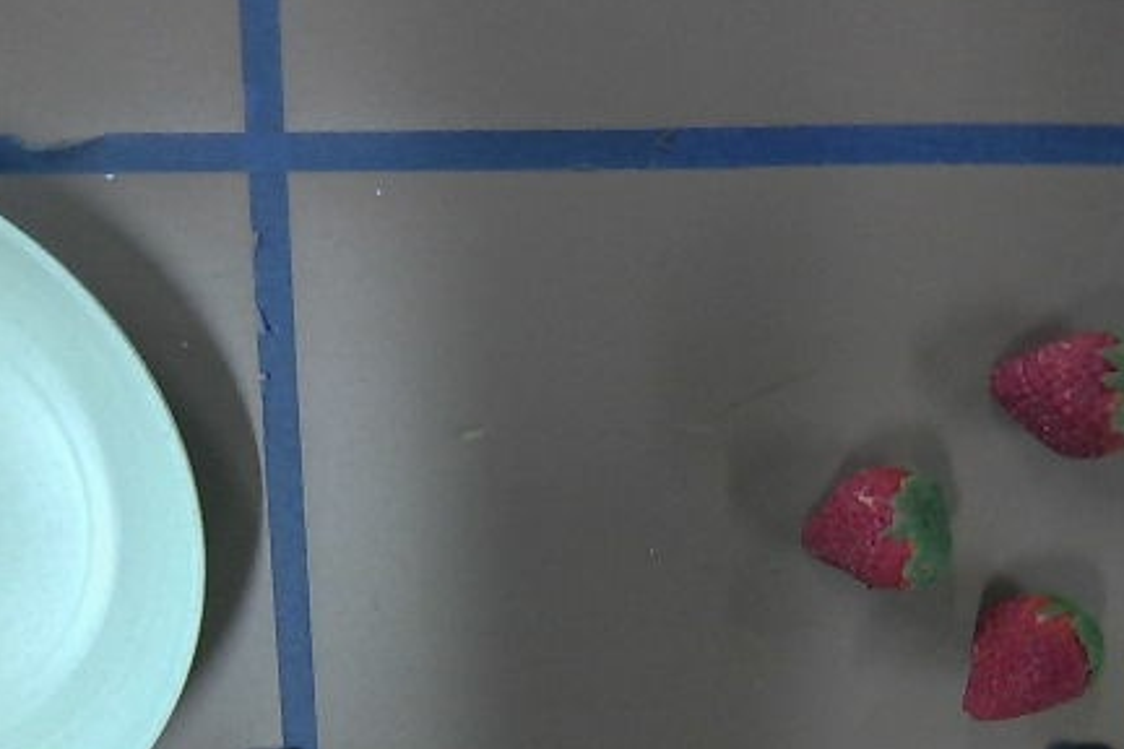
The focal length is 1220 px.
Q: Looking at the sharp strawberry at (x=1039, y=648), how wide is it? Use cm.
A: 3.1
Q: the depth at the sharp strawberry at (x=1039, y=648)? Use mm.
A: 304
